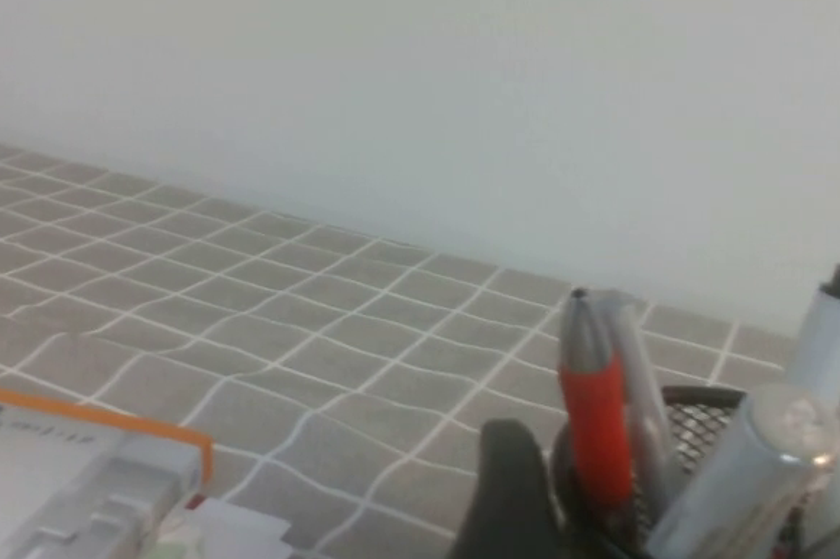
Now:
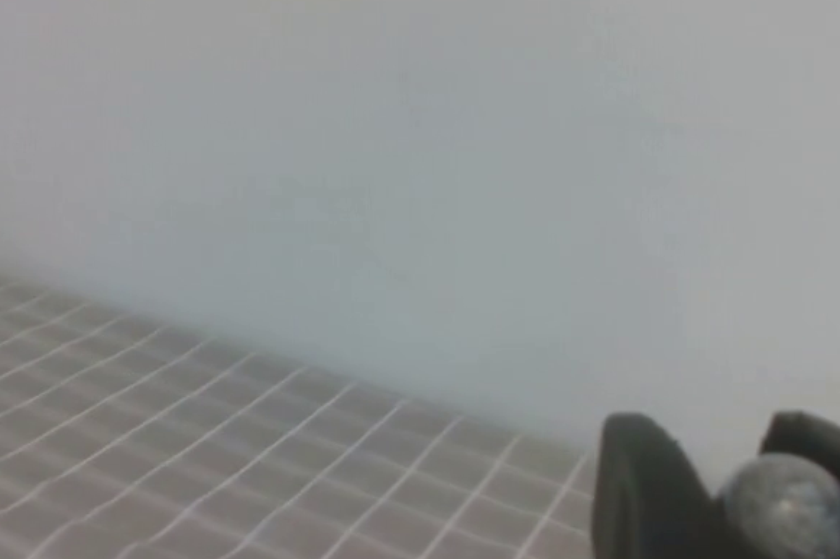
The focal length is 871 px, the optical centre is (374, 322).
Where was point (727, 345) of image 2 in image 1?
[740, 139]
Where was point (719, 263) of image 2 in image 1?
[735, 38]
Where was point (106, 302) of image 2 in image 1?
[48, 152]
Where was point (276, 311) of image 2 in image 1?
[237, 146]
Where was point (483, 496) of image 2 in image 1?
[465, 313]
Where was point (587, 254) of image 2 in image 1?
[588, 42]
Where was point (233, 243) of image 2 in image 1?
[190, 66]
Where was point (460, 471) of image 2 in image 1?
[439, 294]
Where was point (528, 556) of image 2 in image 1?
[515, 359]
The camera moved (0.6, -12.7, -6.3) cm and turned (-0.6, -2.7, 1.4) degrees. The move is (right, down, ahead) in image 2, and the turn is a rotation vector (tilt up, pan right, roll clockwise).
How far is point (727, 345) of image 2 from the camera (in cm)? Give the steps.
In image 1: (740, 139)
Lens distortion: small
Corrected for the turn = (740, 139) rotated by (0.6, 2.7, -1.4) degrees = (785, 116)
Parallax in y = 116 − 345 = -229 px
Pixels from centre = 116 − 322 = -206 px
Depth = (focal length × move down − pixels from centre × move ahead) ÷ parallax = (871 × (-12.7) − (-206) × (-6.3)) ÷ (-229) = (-11061.7 − 1297.8) ÷ (-229) = -12359.5 ÷ (-229) = 54.0 cm
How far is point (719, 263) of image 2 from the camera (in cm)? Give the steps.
In image 1: (735, 38)
Lens distortion: small
Corrected for the turn = (735, 38) rotated by (0.6, 2.7, -1.4) degrees = (778, 12)
Parallax in y = 12 − 263 = -251 px
Pixels from centre = 12 − 322 = -310 px
Depth = (focal length × move down − pixels from centre × move ahead) ÷ parallax = (871 × (-12.7) − (-310) × (-6.3)) ÷ (-251) = (-11061.7 − 1953) ÷ (-251) = -13014.7 ÷ (-251) = 51.9 cm
